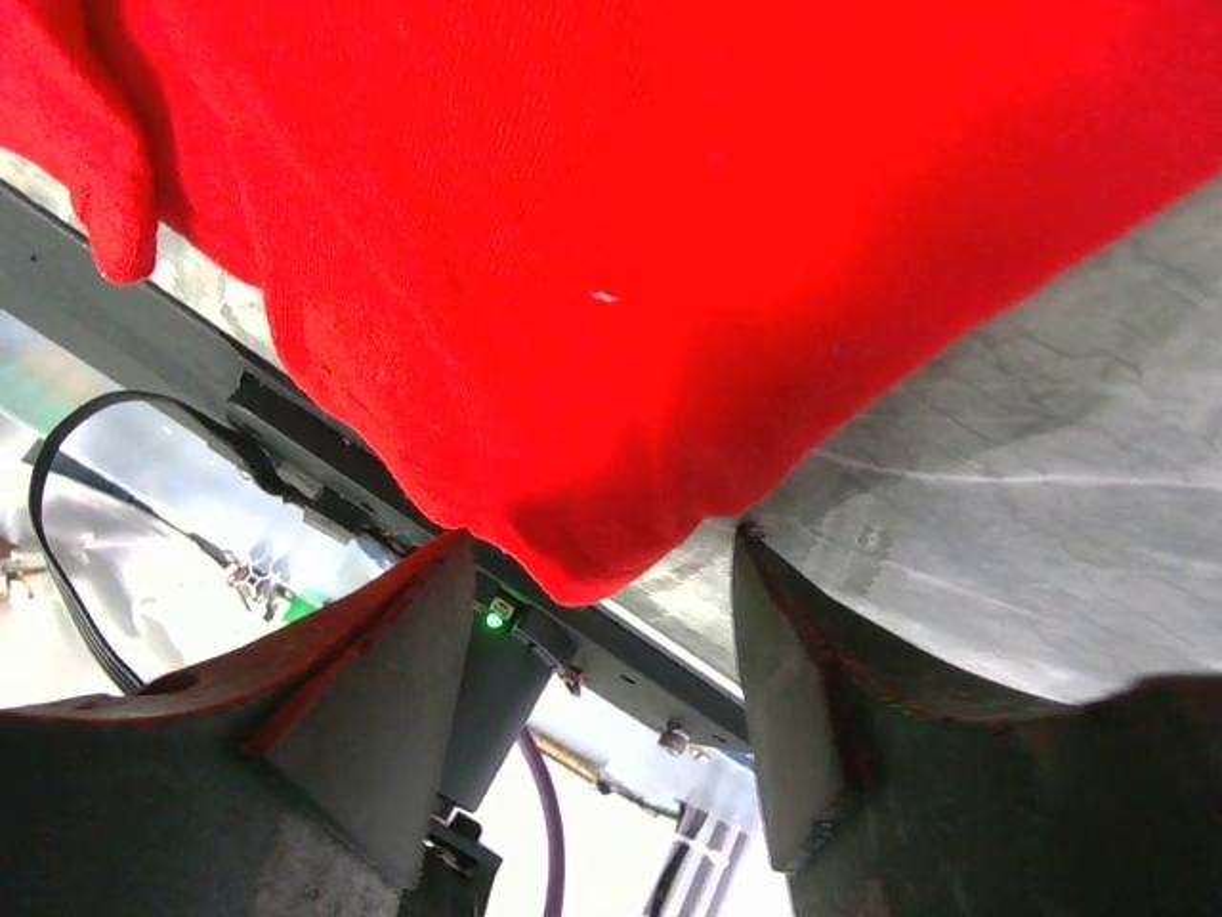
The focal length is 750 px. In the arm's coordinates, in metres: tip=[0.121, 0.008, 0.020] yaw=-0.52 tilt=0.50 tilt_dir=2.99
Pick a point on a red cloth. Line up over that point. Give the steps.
Red cloth: pixel (596, 253)
Going straight down, the gripper lands at: (599, 547)
Gap right in the image ≈ -0.003 m
Gap up in the image ≈ 0.069 m
Image right, in the arm's axes = (cos(yaw), sin(yaw)) = (cos(-0.52), sin(-0.52)) = (0.868, -0.497)
Image up, in the arm's axes = (-sin(yaw), cos(yaw)) = (0.497, 0.868)
Move = gap right × image right + gap up × image up = -0.003 × (0.868, -0.497) + 0.069 × (0.497, 0.868) = (0.032, 0.061) m
Goal = tip + move = (0.121, 0.008) + (0.032, 0.061) = (0.153, 0.069) m
Length of the move = √(0.032² + 0.061²) = 0.069 m
Lined up to begin with (within 0.02 m)? 0.069 ≥ 0.02, so no
